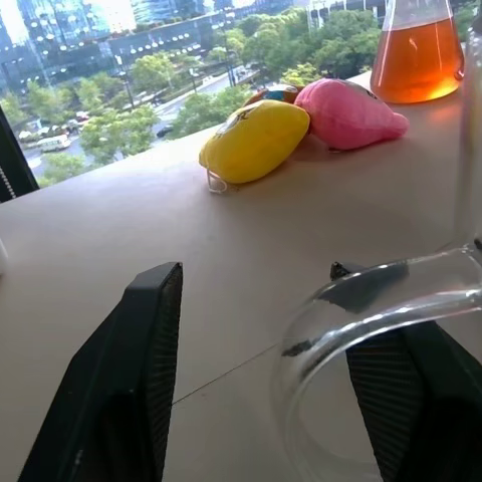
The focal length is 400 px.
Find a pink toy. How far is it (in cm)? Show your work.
Position in the image: (349, 117)
Endpoints: (304, 87), (379, 140)
Apparent size = √((379 - 304)² + (140 - 87)²) = 92 px
Real size ≈ 8.2 cm
Depth = focal length × real size / apparent size = 400 × 8.2 / 92 = 35.7 cm
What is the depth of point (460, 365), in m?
0.064
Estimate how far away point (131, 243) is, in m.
0.296
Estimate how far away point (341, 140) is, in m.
0.349
